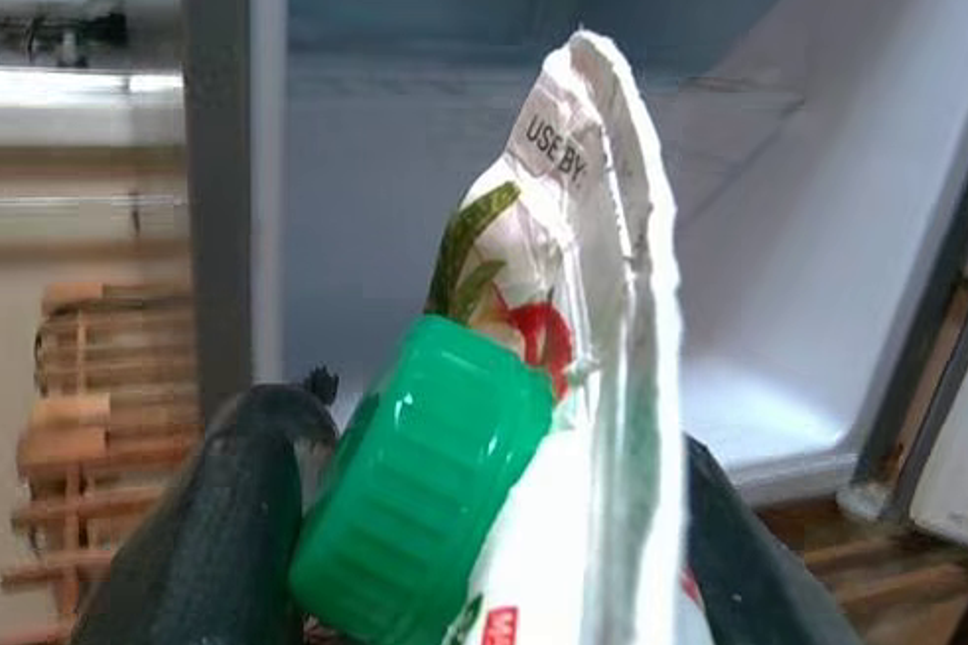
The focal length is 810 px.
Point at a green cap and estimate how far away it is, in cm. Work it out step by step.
Position in the image: (434, 448)
Edges: (347, 634), (490, 340)
Size in pixels = sqrt((490 - 347)**2 + (634 - 340)**2) = 327 px
Real size ~ 2.9 cm
Distance = focal length * real size / size in pixels = 810 * 2.9 / 327 = 7.2 cm
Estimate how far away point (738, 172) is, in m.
0.51
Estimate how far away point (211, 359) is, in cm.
29.0
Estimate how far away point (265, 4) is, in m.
0.23
